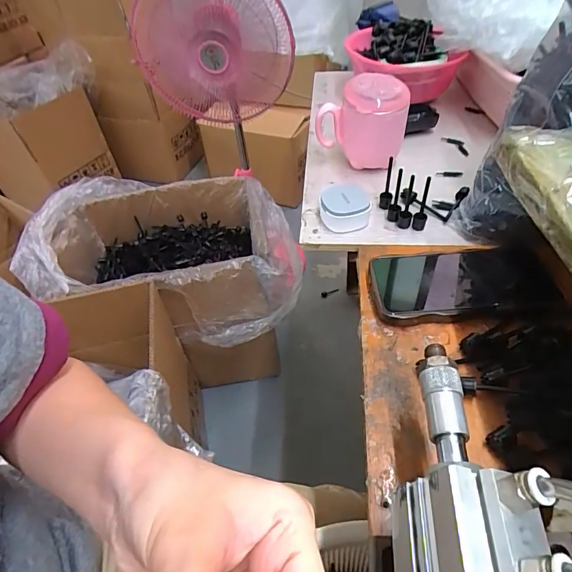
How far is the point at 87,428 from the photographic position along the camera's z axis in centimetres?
23.0

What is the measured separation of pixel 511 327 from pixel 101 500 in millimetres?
318

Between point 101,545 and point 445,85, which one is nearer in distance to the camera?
point 101,545

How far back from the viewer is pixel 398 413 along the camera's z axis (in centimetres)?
29.9

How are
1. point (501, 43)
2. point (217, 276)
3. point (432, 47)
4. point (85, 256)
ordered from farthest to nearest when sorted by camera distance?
1. point (85, 256)
2. point (217, 276)
3. point (432, 47)
4. point (501, 43)

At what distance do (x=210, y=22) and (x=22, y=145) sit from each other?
1016 millimetres

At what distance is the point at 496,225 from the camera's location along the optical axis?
15.79 inches

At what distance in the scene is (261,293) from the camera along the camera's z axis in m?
0.890

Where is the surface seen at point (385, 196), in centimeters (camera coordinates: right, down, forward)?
(11.7, -10.5, 46.7)

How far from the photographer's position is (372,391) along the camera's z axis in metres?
0.314

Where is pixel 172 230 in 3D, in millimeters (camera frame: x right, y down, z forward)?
(-292, -144, 1060)

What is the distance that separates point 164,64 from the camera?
953mm

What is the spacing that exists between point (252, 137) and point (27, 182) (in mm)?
894

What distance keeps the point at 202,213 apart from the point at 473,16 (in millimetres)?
759

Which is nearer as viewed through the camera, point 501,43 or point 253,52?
point 501,43

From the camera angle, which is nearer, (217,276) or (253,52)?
(217,276)

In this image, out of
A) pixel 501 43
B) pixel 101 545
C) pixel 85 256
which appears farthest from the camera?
pixel 85 256

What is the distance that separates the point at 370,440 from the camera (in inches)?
11.39

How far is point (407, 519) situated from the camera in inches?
7.78

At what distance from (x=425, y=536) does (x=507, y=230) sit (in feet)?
1.039

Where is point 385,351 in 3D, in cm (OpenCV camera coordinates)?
(8.5, 5.6, 33.7)

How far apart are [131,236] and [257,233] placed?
0.430m

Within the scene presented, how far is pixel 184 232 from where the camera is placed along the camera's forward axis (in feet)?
3.410
